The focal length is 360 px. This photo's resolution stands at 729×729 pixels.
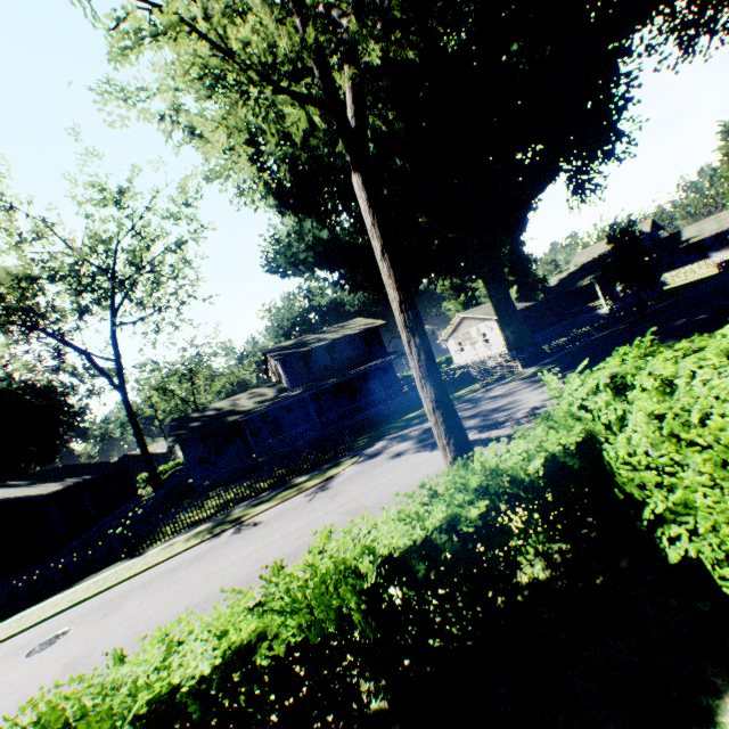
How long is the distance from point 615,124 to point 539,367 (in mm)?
21430

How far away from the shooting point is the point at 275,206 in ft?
86.6

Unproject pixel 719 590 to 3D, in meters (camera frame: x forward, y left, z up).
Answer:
(4.50, -4.38, -2.79)

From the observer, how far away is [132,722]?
3264mm

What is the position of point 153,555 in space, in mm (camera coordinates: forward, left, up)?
(16172, 9375, -8465)

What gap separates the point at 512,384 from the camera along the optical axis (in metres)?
23.1

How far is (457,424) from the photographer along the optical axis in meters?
8.92

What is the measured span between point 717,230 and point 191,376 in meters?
80.5

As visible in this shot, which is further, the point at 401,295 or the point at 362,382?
the point at 362,382

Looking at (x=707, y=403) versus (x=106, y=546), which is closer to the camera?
(x=707, y=403)

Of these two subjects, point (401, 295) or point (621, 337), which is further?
point (621, 337)

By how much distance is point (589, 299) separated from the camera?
45.6 meters

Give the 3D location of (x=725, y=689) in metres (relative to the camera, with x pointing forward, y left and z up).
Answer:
(3.51, -3.47, -3.13)

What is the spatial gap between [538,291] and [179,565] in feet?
142

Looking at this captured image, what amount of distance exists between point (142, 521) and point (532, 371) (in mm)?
26371

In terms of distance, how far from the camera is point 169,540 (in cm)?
1773

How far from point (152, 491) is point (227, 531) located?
122 feet

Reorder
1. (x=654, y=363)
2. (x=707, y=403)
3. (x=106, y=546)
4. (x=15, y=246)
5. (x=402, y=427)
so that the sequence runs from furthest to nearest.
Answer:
(x=15, y=246)
(x=402, y=427)
(x=106, y=546)
(x=654, y=363)
(x=707, y=403)

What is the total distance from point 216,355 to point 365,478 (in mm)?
54149

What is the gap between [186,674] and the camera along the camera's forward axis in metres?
3.38

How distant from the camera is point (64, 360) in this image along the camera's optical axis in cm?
3500

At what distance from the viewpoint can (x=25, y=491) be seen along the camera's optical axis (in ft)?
67.1

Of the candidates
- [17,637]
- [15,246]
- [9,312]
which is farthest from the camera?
[9,312]
